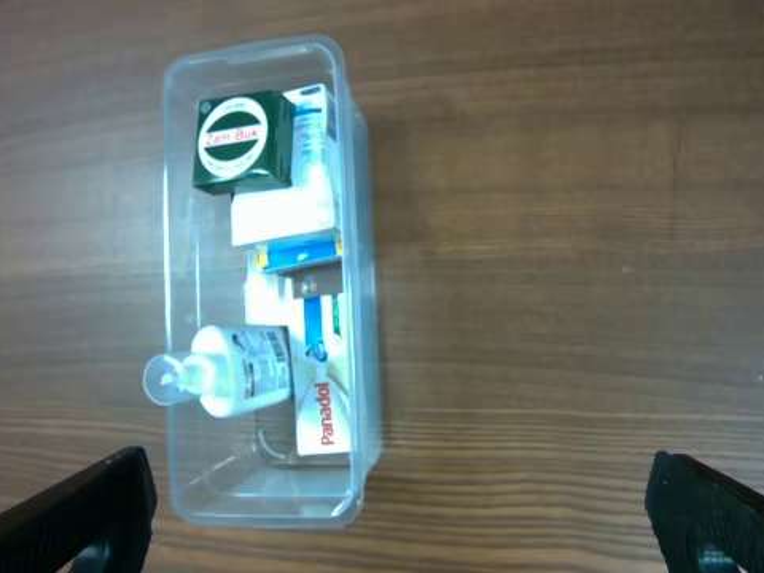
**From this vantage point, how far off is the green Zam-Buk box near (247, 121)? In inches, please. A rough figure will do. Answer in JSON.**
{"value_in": 14}

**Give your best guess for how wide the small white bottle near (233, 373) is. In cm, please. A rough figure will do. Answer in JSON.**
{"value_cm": 6}

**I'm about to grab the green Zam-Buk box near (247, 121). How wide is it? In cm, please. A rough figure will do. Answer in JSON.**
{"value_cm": 7}

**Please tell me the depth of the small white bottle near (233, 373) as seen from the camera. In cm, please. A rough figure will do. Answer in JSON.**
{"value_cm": 34}

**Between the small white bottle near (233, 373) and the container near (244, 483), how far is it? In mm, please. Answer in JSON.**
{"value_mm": 104}

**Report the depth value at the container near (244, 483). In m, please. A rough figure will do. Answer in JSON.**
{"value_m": 0.39}

